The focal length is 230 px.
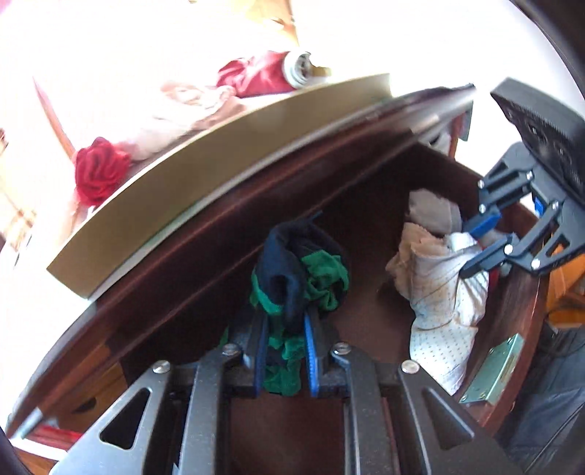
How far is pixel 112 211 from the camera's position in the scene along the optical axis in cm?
9.5

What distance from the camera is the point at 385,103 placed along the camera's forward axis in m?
0.188

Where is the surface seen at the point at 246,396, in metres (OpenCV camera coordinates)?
(-0.013, 0.049, 0.061)

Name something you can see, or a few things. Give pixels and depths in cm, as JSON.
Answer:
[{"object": "green-and-navy underwear", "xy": [300, 270], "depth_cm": 9.5}]

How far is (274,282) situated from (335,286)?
1.30 inches

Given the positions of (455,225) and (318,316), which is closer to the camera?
(318,316)

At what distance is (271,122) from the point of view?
13.6 centimetres

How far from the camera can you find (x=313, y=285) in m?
0.104

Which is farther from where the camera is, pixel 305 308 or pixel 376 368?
pixel 305 308

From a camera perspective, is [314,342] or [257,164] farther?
[257,164]

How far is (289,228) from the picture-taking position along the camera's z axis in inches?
4.22

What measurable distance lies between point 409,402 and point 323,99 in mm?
199

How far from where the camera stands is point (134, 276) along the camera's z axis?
11.4 centimetres

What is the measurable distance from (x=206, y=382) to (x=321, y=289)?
6.8 centimetres

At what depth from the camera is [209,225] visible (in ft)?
0.426

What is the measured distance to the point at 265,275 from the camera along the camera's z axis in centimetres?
9.8

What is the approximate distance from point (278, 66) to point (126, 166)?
0.224 metres

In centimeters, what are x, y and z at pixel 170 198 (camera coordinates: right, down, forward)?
(-6.9, -3.0, 11.9)
